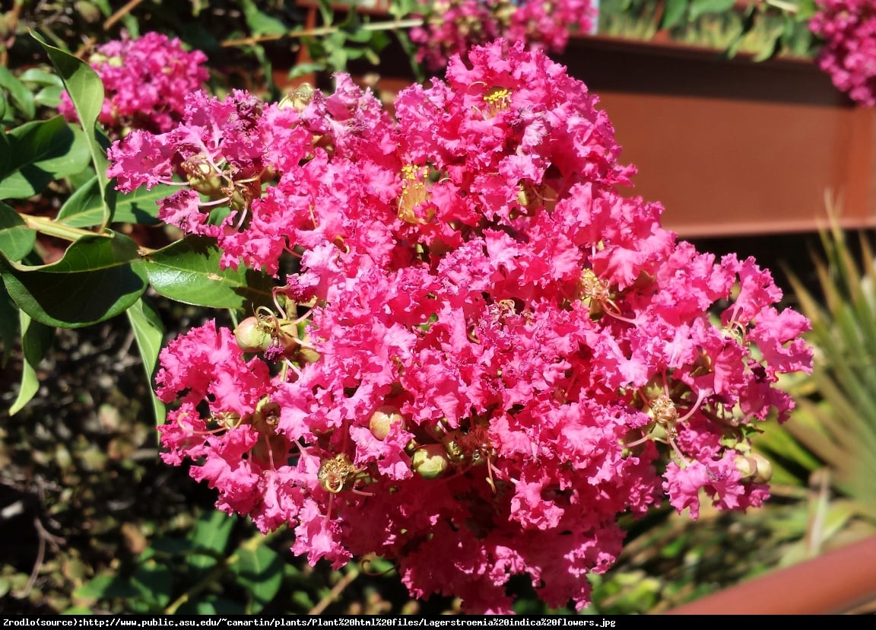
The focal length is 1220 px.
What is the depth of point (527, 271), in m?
0.298
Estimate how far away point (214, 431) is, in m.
0.304
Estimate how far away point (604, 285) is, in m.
0.305
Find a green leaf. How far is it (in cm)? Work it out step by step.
Location: (86, 112)
Endpoints: (32, 32), (109, 223)
Size in the image = √((109 - 32)² + (223 - 32)²) = 206 px
True size ≈ 5.5 cm
Depth = focal length · true size / size in the image = 1220 · 5.5 / 206 = 32.6 cm
